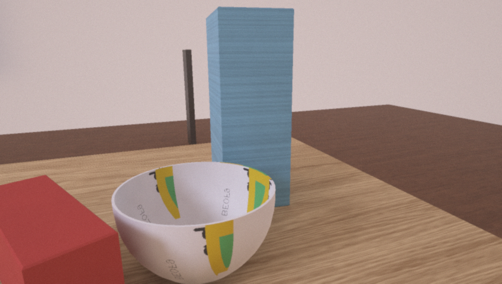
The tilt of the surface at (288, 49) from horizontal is 90 deg.
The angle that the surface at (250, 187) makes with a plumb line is 10 deg.
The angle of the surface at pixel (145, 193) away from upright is 10 deg.
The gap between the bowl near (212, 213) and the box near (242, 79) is 11 mm.
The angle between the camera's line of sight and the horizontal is 15 deg.
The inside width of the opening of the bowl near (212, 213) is 93 mm.
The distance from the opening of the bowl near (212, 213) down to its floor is 43 mm.
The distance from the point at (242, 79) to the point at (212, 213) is 102 mm.
